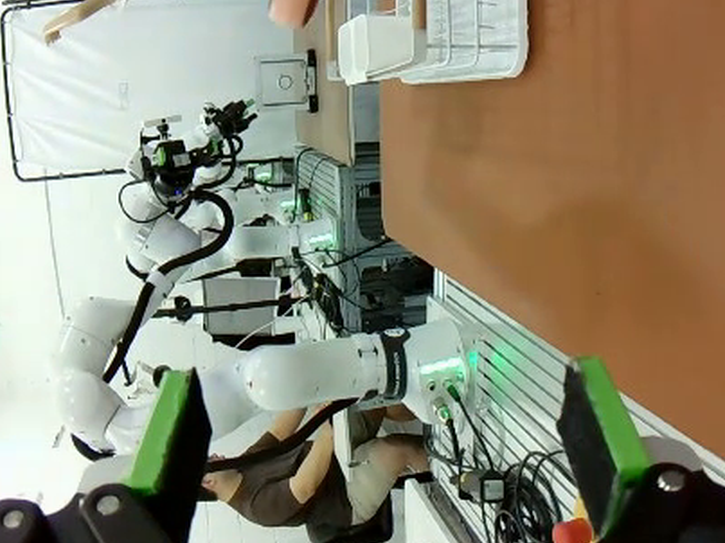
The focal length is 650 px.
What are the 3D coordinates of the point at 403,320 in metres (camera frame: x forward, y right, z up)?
(2.401, 0.151, -0.183)

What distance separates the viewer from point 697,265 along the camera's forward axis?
0.46 meters

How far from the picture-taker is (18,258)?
4.21 meters

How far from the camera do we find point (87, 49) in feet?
10.63

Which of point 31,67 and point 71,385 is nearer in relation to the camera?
point 71,385

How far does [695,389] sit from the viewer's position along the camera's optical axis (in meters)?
0.47

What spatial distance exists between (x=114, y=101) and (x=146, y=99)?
184 millimetres

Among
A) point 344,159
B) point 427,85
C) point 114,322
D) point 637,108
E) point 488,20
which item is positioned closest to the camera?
point 637,108

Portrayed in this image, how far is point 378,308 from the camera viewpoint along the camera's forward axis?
238.6 centimetres

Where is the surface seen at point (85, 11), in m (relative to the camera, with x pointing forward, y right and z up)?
(2.039, -0.992, 0.899)

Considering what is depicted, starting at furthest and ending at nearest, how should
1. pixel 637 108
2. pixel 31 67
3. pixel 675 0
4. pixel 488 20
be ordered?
pixel 31 67
pixel 488 20
pixel 637 108
pixel 675 0

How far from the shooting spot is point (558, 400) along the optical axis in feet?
2.86

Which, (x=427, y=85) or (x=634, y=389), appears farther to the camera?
(x=427, y=85)

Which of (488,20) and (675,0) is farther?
(488,20)

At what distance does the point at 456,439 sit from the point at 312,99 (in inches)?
71.44

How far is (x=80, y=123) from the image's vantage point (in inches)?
131.12

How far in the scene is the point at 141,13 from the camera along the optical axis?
10.710 feet

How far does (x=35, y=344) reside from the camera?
4324 millimetres

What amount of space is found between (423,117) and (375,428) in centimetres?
202.1

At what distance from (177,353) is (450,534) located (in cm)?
300.1

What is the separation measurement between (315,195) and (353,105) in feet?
1.81

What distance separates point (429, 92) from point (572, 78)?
421mm

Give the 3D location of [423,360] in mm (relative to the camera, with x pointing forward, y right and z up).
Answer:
(1121, 105, -155)
